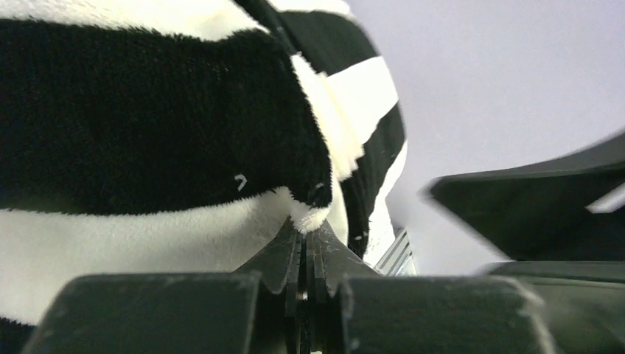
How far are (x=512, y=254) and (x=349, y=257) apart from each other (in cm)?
13.7

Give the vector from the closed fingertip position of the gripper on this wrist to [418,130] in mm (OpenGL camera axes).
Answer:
(257, 140, -624)

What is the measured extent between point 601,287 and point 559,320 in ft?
0.058

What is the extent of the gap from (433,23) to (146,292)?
0.799m

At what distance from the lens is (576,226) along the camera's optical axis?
165 millimetres

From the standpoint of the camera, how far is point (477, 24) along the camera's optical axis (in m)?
0.650

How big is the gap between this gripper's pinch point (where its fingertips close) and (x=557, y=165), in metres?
0.126

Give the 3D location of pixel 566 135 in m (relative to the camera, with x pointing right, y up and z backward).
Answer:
(0.505, 0.090, -0.627)

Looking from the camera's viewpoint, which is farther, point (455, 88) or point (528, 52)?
point (455, 88)

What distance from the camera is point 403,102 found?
77.1cm

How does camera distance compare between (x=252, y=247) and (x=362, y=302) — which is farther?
(x=252, y=247)

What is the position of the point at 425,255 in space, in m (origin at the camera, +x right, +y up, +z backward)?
(0.303, -0.204, -0.858)

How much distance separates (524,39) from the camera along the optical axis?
0.618 m

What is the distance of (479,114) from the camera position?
697mm

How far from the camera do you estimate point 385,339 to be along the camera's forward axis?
29 mm

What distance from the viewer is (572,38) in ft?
1.907

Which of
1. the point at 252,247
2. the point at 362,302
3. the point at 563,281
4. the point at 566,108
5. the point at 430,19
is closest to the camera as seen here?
the point at 362,302

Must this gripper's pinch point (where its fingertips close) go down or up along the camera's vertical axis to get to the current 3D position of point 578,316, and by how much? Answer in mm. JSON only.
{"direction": "down", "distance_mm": 27}

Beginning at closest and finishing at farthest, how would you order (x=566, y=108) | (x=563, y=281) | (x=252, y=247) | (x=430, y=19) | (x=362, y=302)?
(x=362, y=302), (x=563, y=281), (x=252, y=247), (x=566, y=108), (x=430, y=19)

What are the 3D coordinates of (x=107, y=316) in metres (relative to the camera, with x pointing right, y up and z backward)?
(-0.020, -0.013, -0.031)

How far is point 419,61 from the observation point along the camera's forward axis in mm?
727

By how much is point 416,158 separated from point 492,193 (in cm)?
66.5

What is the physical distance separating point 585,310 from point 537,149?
2.233 feet

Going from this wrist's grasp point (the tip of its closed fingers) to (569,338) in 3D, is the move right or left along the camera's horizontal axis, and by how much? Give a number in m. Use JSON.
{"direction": "right", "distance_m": 0.093}

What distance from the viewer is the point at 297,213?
0.125 m

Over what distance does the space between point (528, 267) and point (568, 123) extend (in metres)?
0.687

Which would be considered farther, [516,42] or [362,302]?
[516,42]
